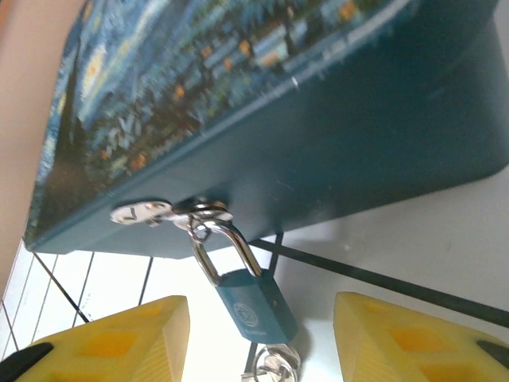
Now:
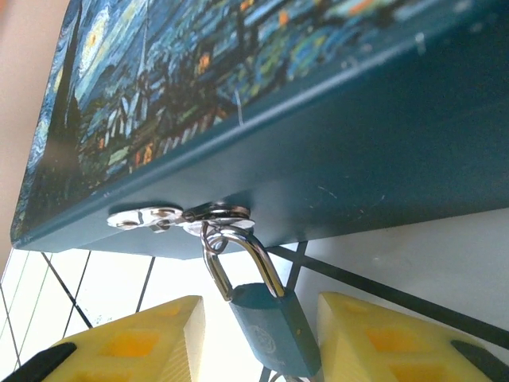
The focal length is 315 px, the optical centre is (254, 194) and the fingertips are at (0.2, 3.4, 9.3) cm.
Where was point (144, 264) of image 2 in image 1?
[143, 266]
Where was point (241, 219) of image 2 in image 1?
[221, 212]
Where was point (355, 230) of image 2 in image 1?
[322, 219]
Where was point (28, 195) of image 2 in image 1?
[39, 204]
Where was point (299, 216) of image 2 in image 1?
[270, 209]
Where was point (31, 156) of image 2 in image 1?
[39, 171]
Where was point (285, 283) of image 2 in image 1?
[264, 267]
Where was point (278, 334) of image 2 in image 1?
[258, 307]
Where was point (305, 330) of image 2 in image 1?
[280, 302]
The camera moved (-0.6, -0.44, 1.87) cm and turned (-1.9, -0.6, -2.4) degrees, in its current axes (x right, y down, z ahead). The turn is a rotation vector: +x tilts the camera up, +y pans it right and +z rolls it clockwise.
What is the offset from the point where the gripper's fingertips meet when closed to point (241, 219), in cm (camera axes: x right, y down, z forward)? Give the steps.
Same point in image 1: (221, 212)
Lens distortion: small
Without the rotation = (221, 212) rotated by (1.9, 0.6, 2.4) degrees = (224, 200)
Shift in y = 200 - 219 = -19 px
Pixels from centre = 200 - 194 = 6 px
Depth = (focal length * move down - pixels from centre * move ahead) / shift = (315 * (-0.44) - 6 * 1.87) / (-19) = (-138.6 - 11.22) / (-19) = -149.82 / (-19) = 7.9 cm
Right of the camera = (x - centre x) * depth / focal length = (241 - 254) * 7.9 / 315 = -0.3 cm
Down from the camera = (y - centre y) * depth / focal length = (219 - 194) * 7.9 / 315 = 0.6 cm
Offset = (right, down, depth) - fingertips = (-0.3, 0.6, 7.9) - (0.2, 3.4, 9.3) = (-0.5, -2.8, -1.4) cm
Between the fingers? no
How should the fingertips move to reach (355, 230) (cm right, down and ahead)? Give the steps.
Same point in image 1: (322, 219)
Lens distortion: small
Without the rotation = (322, 219) rotated by (1.9, 0.6, 2.4) degrees = (324, 211)
Shift in x = 324 - 355 = -31 px
Pixels from centre = 324 - 254 = 70 px
Depth = (focal length * move right - pixels from centre * move ahead) / shift = (315 * (-0.6) - 70 * 1.87) / (-31) = (-189 - 130.9) / (-31) = -319.9 / (-31) = 10.3 cm
Right of the camera = (x - centre x) * depth / focal length = (355 - 254) * 10.3 / 315 = 3.3 cm
Down from the camera = (y - centre y) * depth / focal length = (230 - 194) * 10.3 / 315 = 1.2 cm
Offset = (right, down, depth) - fingertips = (3.3, 1.2, 10.3) - (0.2, 3.4, 9.3) = (3.1, -2.2, 1.0) cm
Between the fingers? no
